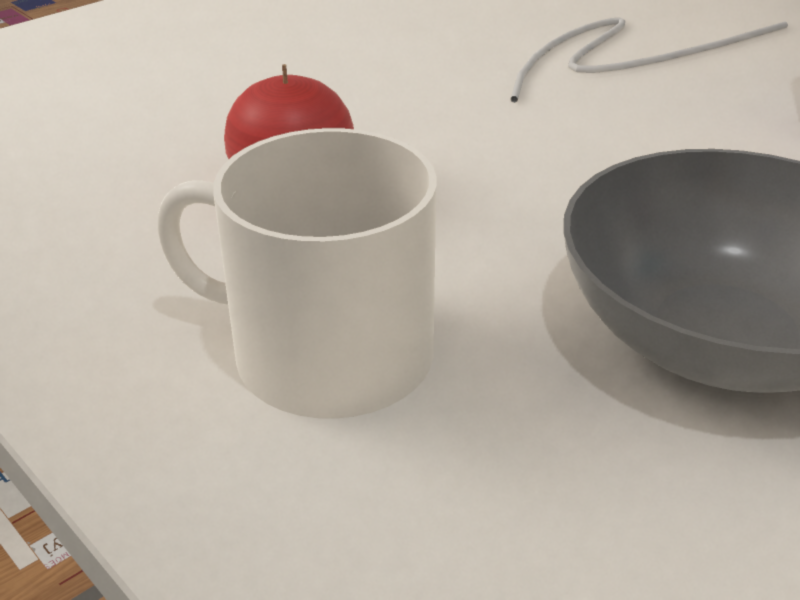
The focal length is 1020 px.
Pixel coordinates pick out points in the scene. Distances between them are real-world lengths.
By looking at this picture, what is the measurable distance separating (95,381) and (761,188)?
336 mm

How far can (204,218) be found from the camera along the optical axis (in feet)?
1.849

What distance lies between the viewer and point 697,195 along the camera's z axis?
0.518 meters

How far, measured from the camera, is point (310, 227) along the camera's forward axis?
479mm

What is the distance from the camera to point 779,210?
0.510m

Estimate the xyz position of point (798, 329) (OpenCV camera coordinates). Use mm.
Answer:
(186, 14, 475)

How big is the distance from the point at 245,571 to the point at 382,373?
10.1 cm

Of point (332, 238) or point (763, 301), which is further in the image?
point (763, 301)

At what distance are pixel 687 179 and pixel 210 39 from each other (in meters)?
0.405

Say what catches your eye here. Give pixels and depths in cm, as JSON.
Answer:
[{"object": "mug", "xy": [320, 292], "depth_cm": 39.5}]

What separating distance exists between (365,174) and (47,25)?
44.7 cm

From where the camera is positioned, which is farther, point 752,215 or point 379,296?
point 752,215

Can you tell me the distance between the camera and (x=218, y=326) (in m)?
0.486

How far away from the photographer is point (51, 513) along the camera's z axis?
1.334 ft

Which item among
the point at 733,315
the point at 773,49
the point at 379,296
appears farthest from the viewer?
the point at 773,49

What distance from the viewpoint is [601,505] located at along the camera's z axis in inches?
15.54

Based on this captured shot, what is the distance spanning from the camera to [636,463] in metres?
0.412

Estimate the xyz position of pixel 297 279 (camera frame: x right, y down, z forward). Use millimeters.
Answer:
(-40, -8, 392)
